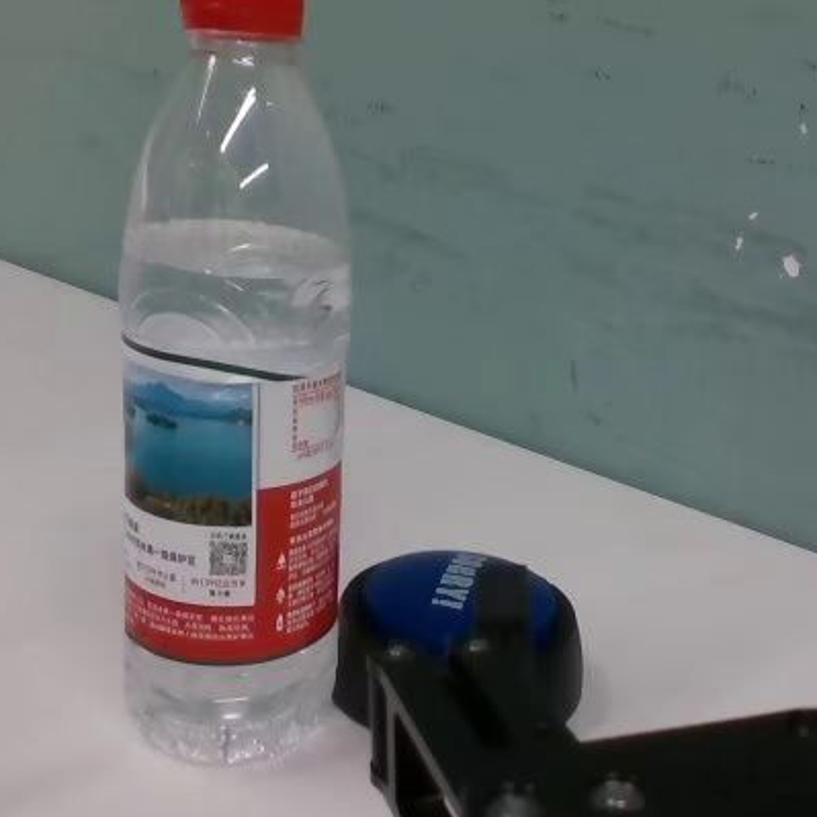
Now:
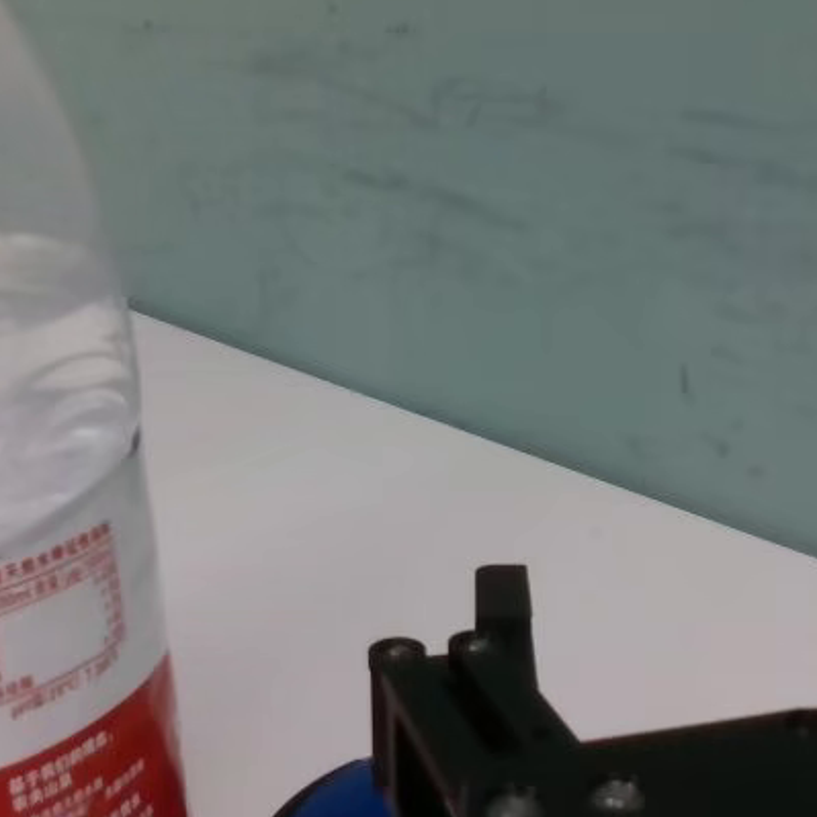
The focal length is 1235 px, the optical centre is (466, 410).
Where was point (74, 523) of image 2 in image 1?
[331, 368]
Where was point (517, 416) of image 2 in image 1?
[443, 395]
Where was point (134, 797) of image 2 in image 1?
[331, 519]
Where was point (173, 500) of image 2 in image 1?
hidden
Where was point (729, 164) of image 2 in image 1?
[615, 226]
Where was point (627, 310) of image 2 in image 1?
[535, 320]
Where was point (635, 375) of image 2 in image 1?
[537, 367]
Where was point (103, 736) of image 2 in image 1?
[326, 481]
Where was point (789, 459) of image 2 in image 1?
[640, 427]
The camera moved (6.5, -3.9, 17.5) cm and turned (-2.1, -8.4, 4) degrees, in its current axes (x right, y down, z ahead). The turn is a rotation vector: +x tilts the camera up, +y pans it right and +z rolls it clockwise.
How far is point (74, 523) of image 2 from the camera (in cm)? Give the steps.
Same point in image 1: (331, 368)
Lens distortion: small
With the camera's turn undone = (331, 368) rotated by (2.1, 8.4, -4) degrees = (508, 326)
Parallax in x = 508 - 74 = 434 px
Pixels from centre = 508 - 466 = 42 px
Depth = (focal length * move right - pixels from centre * move ahead) / parallax = (1235 * 6.5 - 42 * 17.5) / 434 = (8027.5 - 735) / 434 = 7292.5 / 434 = 16.8 cm
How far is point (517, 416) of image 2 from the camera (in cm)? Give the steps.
Same point in image 1: (443, 395)
Lens distortion: small
With the camera's turn undone = (443, 395) rotated by (2.1, 8.4, -4) degrees = (622, 345)
Parallax in x = 622 - 517 = 105 px
Pixels from centre = 622 - 466 = 156 px
Depth = (focal length * move right - pixels from centre * move ahead) / parallax = (1235 * 6.5 - 156 * 17.5) / 105 = (8027.5 - 2730) / 105 = 5297.5 / 105 = 50.5 cm
